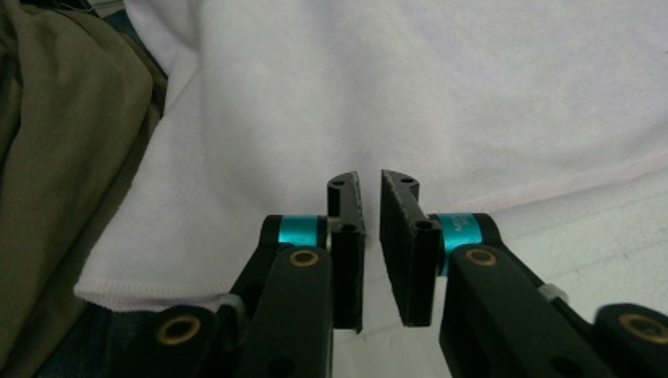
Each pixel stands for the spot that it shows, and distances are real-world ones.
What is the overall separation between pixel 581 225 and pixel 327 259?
14.3 centimetres

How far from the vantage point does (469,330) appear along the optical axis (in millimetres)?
64

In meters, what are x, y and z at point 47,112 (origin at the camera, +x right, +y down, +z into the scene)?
(-0.181, -0.049, 0.220)

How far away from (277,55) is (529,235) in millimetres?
158

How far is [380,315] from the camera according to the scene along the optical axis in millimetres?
142

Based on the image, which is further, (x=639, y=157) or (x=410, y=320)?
(x=639, y=157)

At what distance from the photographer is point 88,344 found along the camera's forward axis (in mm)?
226

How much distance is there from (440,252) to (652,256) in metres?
0.134

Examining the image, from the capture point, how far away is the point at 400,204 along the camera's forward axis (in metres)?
0.090

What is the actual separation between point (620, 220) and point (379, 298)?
117 millimetres

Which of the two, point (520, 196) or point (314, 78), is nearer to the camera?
point (520, 196)

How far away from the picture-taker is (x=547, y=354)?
0.047 m

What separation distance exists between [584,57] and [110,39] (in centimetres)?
36.4

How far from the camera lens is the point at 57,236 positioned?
0.214m

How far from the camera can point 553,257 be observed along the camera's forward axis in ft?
0.496

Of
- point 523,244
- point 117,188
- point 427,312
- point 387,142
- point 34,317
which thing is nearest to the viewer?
point 427,312

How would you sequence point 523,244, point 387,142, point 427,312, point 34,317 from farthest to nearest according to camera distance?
point 34,317, point 387,142, point 523,244, point 427,312

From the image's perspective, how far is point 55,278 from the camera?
21.8 cm

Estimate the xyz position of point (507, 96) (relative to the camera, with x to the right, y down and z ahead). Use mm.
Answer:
(93, -50, 189)

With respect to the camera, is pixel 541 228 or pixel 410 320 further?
pixel 541 228

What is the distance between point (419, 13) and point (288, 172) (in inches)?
4.89

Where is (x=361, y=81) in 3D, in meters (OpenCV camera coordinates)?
(0.015, -0.057, 0.187)

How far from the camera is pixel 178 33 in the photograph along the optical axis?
30.4 cm
